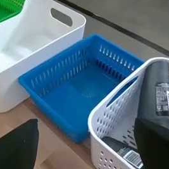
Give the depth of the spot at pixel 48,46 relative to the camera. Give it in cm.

About 27.7 centimetres from the camera.

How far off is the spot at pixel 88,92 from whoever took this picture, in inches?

Estimated at 12.7 inches.

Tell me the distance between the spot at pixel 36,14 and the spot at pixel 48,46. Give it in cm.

About 14.2 centimetres apart.

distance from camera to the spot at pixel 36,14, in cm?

The camera is 38.6 centimetres from the spot at pixel 36,14.

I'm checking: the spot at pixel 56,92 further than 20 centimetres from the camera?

Yes.

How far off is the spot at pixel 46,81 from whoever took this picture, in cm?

The spot at pixel 46,81 sits about 29.9 centimetres away.

